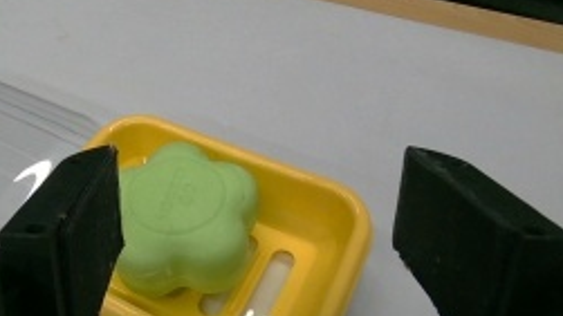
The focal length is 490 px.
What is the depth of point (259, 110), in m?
0.288
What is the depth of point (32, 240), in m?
0.067
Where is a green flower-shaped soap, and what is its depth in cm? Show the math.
Pixel: (189, 193)
Endpoints: (184, 285), (191, 144)
Size in the image = √((191 - 184)² + (285 - 144)²) = 141 px
Actual size ≈ 5.9 cm
Distance = focal length × actual size / size in the image = 490 × 5.9 / 141 = 20.5 cm
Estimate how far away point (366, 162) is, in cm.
25.9
